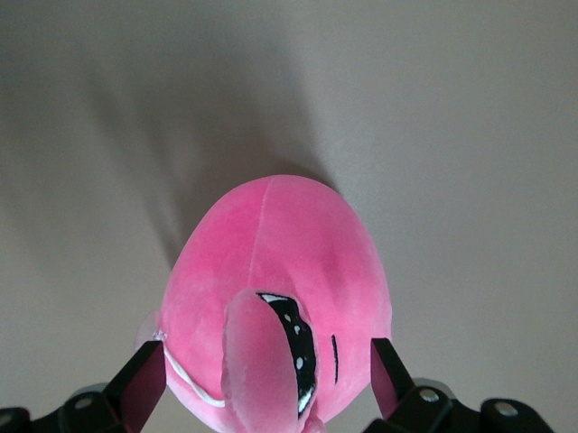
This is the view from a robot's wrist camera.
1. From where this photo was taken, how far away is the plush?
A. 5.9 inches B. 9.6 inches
A
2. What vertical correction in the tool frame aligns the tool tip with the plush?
0.7 inches up
